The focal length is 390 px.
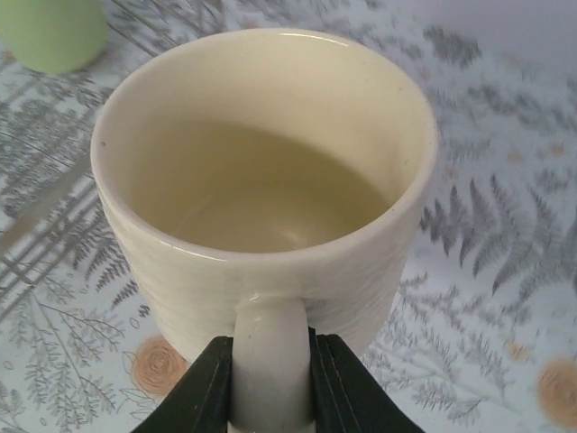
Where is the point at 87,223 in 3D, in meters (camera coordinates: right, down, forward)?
(-0.158, 0.005, 0.296)

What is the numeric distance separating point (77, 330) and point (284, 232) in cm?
19.3

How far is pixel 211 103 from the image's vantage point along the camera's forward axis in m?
0.135

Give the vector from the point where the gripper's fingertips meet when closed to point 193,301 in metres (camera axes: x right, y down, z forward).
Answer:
(-0.022, -0.013, 0.002)

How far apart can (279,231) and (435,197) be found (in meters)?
0.196

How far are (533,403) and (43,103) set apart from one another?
1.487ft

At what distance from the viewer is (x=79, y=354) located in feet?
0.871

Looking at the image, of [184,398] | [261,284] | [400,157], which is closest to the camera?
[184,398]

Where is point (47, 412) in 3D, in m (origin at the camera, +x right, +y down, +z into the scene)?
(-0.164, 0.133, 0.252)

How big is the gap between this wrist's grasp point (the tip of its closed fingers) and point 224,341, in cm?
1.6

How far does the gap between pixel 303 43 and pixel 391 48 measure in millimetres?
283

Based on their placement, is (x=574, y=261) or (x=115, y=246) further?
(x=574, y=261)

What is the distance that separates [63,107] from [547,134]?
0.427 metres

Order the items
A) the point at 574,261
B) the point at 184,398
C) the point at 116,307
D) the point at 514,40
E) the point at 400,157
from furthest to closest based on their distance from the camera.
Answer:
the point at 514,40 → the point at 574,261 → the point at 116,307 → the point at 400,157 → the point at 184,398

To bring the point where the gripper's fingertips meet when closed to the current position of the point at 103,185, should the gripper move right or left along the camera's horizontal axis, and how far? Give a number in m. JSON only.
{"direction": "left", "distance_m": 0.044}

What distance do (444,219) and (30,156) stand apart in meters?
0.344

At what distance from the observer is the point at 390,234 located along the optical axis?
9.0 centimetres

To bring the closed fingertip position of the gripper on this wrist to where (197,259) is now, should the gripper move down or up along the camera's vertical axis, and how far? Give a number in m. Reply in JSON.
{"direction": "up", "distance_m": 0.026}

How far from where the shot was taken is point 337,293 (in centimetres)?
9.4

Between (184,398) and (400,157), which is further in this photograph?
(400,157)

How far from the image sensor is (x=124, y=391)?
0.260 meters

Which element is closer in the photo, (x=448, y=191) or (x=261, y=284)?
(x=261, y=284)

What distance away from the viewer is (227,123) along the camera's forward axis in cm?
14.5

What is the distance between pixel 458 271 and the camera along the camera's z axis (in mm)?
305

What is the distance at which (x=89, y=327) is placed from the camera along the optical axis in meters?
0.272

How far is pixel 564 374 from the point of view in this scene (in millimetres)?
285

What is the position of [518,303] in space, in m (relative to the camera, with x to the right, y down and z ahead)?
(0.175, 0.066, 0.300)
